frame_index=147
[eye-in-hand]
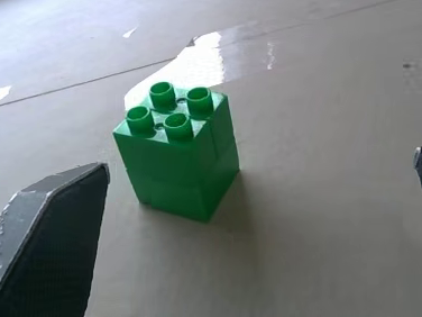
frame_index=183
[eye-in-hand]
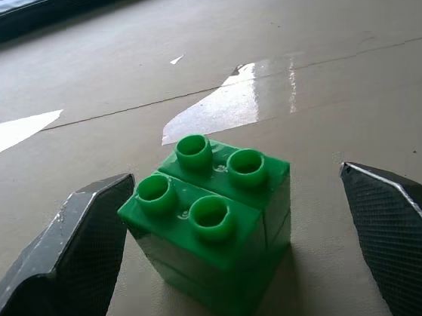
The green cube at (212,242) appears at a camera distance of 2.6 in.
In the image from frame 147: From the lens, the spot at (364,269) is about 5.4 in away.
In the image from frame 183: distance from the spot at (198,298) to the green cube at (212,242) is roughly 1.1 in
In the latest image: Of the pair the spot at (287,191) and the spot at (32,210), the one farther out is the spot at (32,210).
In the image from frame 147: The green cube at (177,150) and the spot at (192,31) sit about 6.4 in from each other.
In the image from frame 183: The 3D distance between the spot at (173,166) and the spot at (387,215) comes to 2.2 in.
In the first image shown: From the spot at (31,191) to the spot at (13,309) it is 0.8 in.
